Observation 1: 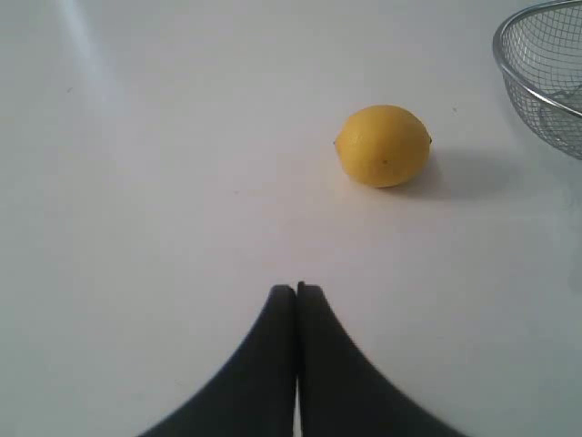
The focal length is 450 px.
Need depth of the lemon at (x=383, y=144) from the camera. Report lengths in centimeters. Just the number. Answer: 28.1
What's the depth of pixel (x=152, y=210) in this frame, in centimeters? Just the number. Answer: 31.3
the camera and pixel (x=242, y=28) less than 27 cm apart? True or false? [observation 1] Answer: False
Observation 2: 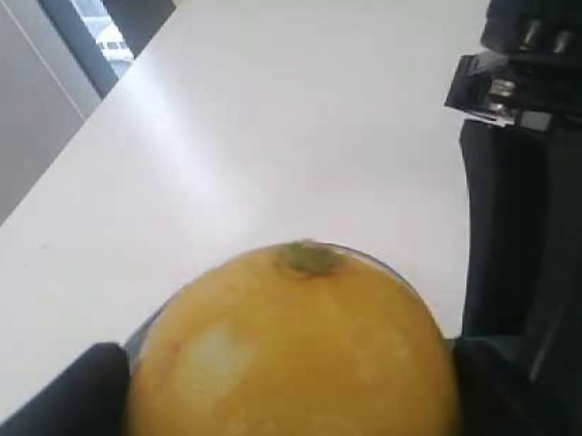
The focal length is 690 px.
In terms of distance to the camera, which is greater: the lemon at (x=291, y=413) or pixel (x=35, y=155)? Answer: pixel (x=35, y=155)
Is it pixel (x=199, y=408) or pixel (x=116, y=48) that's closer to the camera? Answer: pixel (x=199, y=408)
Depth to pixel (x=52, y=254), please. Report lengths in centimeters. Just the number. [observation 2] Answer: 62.1
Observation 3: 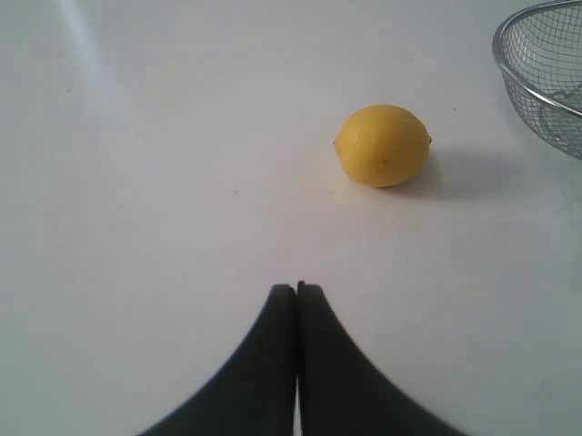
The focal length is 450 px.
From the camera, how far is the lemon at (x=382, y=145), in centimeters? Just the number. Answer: 28.1
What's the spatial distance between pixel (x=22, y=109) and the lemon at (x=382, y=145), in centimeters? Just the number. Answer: 33.5
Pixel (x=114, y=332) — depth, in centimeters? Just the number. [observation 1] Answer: 24.4
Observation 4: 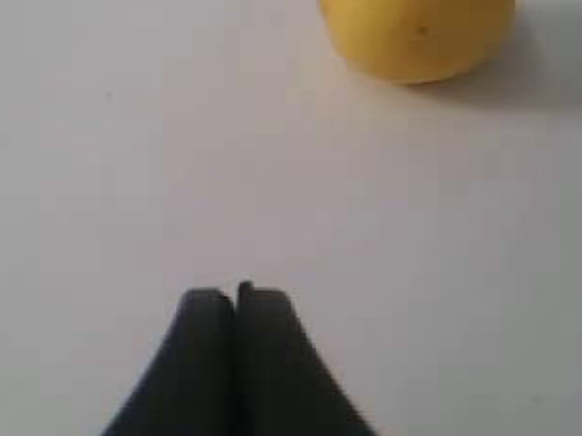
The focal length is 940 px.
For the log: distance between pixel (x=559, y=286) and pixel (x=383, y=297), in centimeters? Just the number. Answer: 4.8
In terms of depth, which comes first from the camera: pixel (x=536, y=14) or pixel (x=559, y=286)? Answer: pixel (x=559, y=286)
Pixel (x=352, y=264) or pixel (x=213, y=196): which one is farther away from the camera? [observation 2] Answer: pixel (x=213, y=196)
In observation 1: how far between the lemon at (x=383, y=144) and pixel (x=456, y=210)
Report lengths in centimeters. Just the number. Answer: 7.1
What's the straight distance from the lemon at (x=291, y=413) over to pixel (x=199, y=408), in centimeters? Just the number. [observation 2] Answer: 1.2
